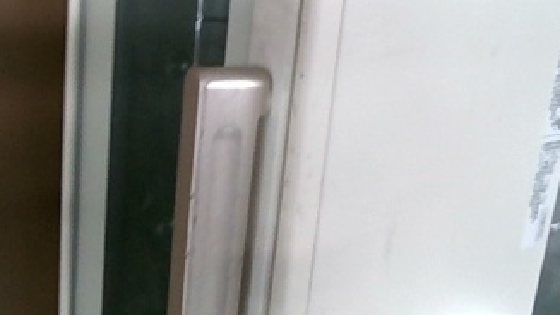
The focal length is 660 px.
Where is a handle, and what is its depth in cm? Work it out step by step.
Pixel: (228, 101)
Endpoints: (175, 229), (247, 235)
Apparent size = sqrt((247 - 175)^2 + (235 - 229)^2) = 72 px
Physical size ≈ 2.5 cm
Depth = focal length * physical size / apparent size = 660 * 2.5 / 72 = 22.9 cm
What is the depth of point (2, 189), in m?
0.363
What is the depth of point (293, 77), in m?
0.215
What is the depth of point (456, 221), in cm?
28.7
